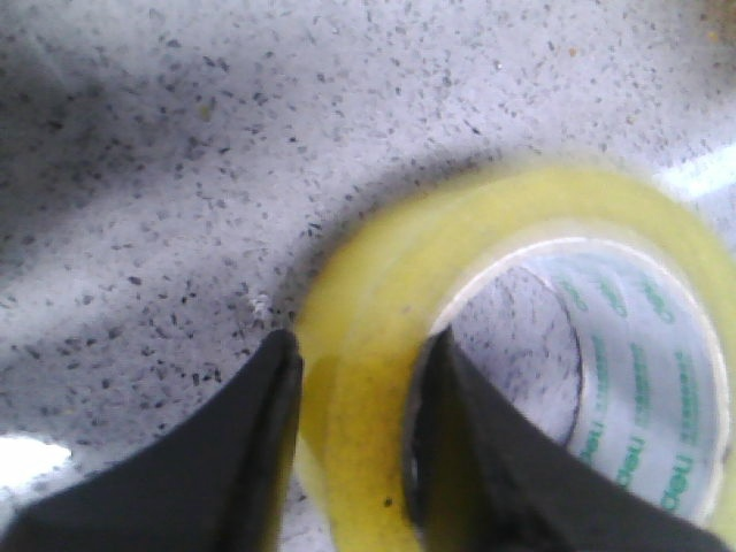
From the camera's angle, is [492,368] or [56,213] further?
[492,368]

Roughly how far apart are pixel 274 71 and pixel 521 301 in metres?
0.10

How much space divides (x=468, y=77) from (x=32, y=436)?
5.69 inches

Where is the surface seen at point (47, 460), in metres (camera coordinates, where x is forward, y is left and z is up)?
(0.130, 0.073, -0.048)

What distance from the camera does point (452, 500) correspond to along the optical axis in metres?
0.09

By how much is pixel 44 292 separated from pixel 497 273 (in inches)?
4.03

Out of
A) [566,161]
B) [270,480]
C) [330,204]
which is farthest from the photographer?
[566,161]

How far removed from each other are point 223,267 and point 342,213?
0.03 metres

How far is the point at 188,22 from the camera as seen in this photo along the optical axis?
14.1 cm

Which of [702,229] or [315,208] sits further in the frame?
[702,229]

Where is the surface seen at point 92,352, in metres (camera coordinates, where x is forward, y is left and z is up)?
(0.133, 0.065, -0.024)

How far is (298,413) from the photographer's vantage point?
114 millimetres

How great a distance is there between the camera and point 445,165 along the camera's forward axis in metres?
0.16

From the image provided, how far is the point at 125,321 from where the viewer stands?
0.14 m

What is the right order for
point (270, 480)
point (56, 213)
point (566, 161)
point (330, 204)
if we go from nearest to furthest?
point (270, 480) < point (56, 213) < point (330, 204) < point (566, 161)

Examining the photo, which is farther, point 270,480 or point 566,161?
point 566,161

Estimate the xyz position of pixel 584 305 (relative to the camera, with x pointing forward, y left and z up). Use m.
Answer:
(0.169, -0.064, -0.016)

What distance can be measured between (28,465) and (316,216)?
88mm

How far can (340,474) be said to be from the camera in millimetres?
111

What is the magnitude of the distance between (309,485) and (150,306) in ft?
0.19

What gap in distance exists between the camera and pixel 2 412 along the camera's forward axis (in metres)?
0.13

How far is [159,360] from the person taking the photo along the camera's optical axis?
0.450ft

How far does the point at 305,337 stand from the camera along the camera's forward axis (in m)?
0.14
